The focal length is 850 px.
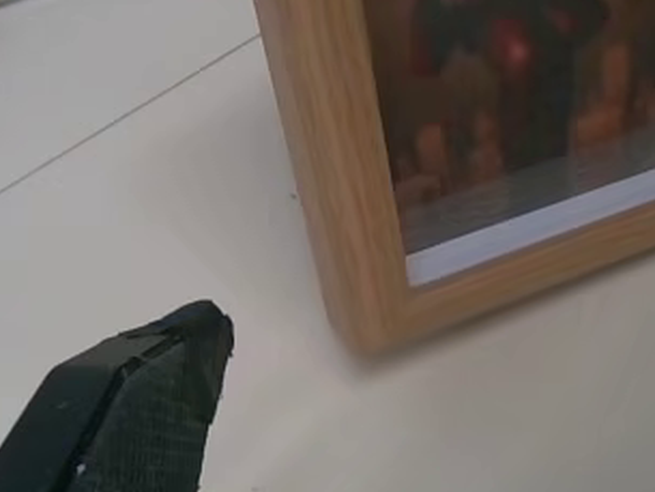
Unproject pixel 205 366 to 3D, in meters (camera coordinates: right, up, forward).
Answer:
(-0.014, -0.014, 0.098)

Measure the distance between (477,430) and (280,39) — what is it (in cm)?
10.5

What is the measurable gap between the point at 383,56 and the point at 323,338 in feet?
0.276

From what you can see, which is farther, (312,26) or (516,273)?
(516,273)

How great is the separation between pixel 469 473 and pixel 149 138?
0.527ft

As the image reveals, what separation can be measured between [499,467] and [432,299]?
0.043 m

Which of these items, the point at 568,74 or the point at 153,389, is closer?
the point at 153,389

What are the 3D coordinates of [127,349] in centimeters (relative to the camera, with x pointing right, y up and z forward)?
(-1.9, -1.0, 8.6)

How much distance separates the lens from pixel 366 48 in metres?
0.168

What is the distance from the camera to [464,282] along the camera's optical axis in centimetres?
20.4

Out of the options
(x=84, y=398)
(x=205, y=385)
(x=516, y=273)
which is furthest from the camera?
(x=516, y=273)

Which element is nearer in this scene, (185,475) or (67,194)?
(185,475)

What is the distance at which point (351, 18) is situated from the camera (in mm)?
163

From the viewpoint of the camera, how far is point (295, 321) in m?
0.235

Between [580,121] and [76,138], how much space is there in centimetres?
17.5

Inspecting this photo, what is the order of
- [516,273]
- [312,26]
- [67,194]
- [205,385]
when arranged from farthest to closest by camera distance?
[67,194], [516,273], [312,26], [205,385]

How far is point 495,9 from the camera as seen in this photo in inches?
7.17

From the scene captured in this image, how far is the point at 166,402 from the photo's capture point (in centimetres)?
8.7

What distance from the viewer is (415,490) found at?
0.198m

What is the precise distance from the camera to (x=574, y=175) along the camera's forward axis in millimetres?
213

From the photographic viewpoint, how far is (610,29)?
0.636ft

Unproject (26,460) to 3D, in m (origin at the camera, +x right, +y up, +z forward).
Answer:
(-0.023, -0.017, 0.070)
